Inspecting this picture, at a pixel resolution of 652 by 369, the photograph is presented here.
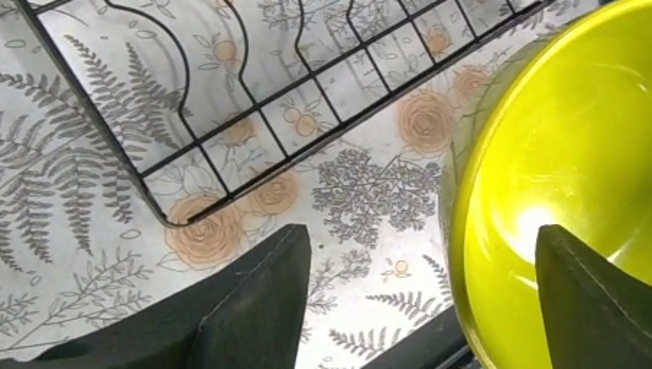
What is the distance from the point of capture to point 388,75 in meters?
0.384

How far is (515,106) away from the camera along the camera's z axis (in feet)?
0.568

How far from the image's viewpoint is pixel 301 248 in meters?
0.143

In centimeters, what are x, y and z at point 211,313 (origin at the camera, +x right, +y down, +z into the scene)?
(-1.6, 1.8, 9.4)

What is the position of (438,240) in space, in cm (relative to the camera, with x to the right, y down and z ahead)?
(7.1, 3.5, 38.6)

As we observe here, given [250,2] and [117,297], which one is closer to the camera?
[117,297]

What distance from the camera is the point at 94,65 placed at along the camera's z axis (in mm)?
341

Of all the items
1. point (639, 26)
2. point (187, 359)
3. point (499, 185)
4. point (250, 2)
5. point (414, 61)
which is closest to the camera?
point (187, 359)

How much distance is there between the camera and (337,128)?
0.350 m

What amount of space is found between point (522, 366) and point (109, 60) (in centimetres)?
27.1

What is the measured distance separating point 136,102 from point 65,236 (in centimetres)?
7.5

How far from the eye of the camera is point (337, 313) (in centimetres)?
36.7

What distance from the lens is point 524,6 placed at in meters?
0.415

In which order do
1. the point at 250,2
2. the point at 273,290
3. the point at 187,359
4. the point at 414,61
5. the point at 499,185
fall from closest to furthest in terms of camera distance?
the point at 187,359 → the point at 273,290 → the point at 499,185 → the point at 250,2 → the point at 414,61

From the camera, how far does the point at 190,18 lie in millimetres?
355

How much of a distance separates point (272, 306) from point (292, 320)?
0.059 feet

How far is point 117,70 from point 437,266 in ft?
0.698

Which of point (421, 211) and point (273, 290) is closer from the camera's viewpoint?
point (273, 290)

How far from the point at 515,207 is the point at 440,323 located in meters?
0.215

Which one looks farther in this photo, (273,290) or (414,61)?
(414,61)

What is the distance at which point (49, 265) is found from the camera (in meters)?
0.331

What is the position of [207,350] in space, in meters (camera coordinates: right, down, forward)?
(-0.015, 0.022, 0.087)

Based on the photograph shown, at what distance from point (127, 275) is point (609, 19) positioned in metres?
0.277
